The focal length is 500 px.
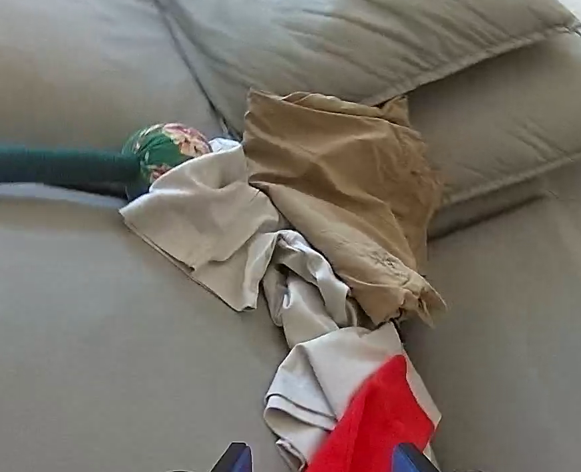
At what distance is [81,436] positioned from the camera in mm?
242

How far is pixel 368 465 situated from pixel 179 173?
0.891 feet

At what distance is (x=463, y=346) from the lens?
1.834 ft

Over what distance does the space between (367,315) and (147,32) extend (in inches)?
16.11

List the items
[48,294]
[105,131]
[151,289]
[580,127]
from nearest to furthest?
1. [48,294]
2. [151,289]
3. [105,131]
4. [580,127]

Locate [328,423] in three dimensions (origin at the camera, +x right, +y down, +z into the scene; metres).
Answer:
(0.030, 0.148, 0.372)

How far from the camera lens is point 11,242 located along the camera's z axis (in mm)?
280

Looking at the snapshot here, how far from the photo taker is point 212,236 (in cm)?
41.2

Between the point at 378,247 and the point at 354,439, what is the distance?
0.180 m

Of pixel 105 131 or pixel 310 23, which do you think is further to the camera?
pixel 310 23

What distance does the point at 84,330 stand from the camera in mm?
284

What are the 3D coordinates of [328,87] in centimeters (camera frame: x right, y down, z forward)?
(3.8, -16.0, 51.4)

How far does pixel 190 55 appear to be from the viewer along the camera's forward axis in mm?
554

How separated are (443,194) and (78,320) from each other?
0.444 m

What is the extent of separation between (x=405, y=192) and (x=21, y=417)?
0.452 m

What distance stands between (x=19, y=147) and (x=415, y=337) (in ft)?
1.571

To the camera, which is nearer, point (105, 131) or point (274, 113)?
point (105, 131)

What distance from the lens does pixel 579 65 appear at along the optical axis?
1.819 feet

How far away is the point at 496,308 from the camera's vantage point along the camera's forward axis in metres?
0.565

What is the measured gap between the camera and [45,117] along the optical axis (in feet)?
1.175

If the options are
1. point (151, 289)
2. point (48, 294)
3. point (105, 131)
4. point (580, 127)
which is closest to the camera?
point (48, 294)

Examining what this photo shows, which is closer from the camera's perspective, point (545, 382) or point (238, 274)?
point (238, 274)

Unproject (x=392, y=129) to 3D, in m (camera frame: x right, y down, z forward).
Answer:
(0.106, -0.116, 0.520)
